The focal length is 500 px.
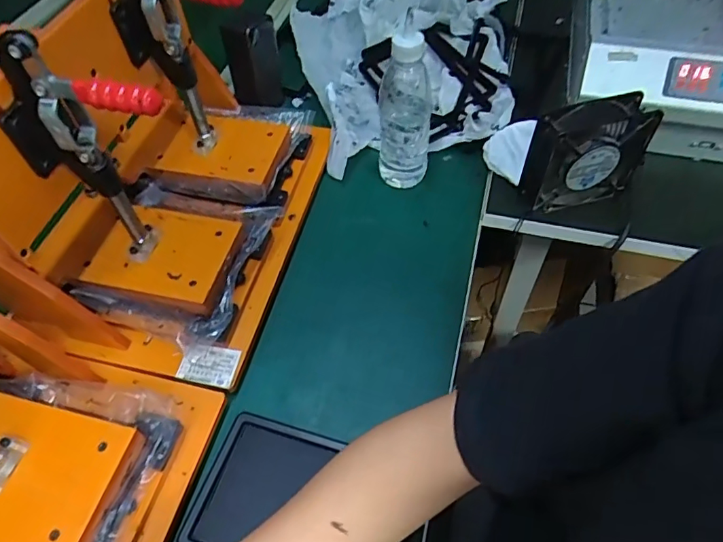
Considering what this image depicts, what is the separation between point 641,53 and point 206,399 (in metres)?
0.580

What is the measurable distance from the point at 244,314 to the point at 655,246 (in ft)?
1.471

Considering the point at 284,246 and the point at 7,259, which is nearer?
the point at 7,259

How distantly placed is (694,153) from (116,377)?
0.687m

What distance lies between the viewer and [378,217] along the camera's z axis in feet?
2.001

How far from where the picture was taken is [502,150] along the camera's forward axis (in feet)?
2.046

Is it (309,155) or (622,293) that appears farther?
(622,293)

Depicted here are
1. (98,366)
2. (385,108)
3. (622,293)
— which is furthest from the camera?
(622,293)

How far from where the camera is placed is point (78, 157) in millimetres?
405

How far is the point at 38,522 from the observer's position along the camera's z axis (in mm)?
364

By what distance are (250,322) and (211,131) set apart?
0.245m

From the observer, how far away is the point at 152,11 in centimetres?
45.6

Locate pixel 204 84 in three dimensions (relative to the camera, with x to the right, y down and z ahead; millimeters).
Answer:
(-200, -237, 636)

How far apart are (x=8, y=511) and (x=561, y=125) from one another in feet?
1.905

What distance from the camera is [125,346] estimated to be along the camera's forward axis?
49.4 centimetres

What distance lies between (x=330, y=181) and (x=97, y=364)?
33.5 centimetres

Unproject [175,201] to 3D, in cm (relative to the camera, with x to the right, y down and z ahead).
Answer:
(-21.0, -7.9, 56.7)

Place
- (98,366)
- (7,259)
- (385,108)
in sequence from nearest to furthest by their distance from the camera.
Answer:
(7,259), (98,366), (385,108)

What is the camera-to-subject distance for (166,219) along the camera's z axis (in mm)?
534

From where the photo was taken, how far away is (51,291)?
429 millimetres

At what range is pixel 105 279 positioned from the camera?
48.8 cm

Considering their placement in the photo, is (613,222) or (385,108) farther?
(613,222)

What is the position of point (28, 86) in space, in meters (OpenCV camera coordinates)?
(-0.234, -0.130, 0.353)
